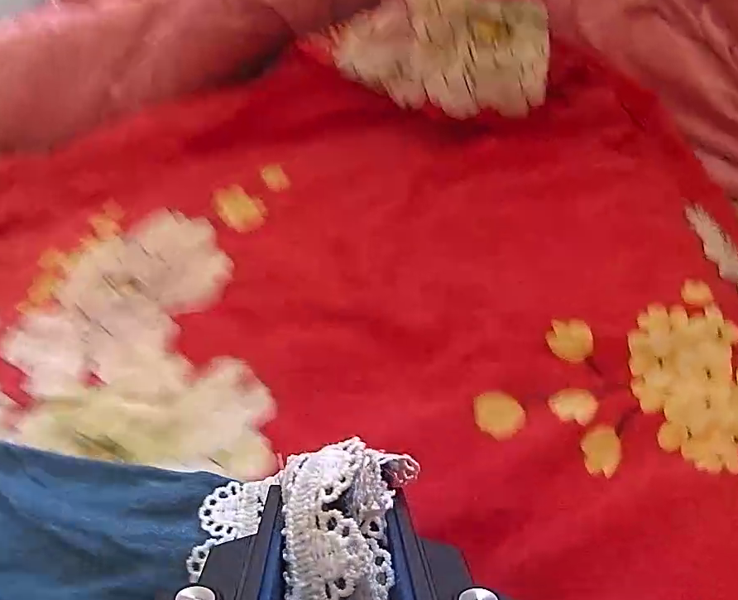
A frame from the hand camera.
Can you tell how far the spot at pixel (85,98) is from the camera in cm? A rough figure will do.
Approximately 48 centimetres.

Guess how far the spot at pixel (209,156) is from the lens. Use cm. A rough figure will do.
Approximately 42 centimetres.

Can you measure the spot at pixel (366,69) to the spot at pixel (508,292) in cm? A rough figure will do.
Approximately 23 centimetres.

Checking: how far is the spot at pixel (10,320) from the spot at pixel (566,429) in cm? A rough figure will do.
Approximately 37 centimetres.

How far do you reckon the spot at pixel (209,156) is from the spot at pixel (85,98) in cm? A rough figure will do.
Approximately 22 centimetres.

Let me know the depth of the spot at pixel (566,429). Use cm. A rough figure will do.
Approximately 16 centimetres.

